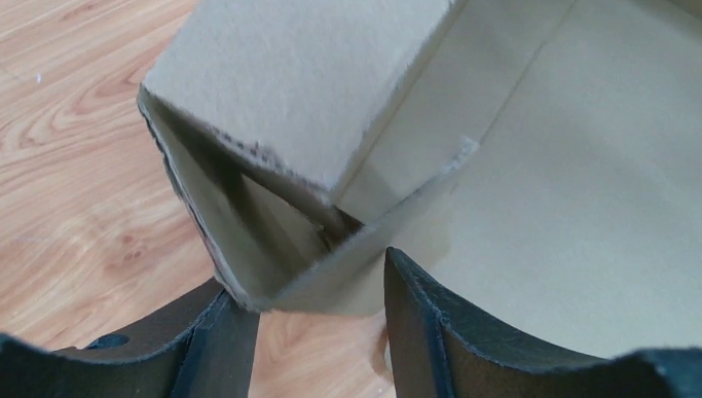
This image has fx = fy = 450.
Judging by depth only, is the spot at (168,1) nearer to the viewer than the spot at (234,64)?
No
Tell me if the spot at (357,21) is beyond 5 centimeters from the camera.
Yes
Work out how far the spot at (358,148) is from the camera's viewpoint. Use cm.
About 10.6 centimeters
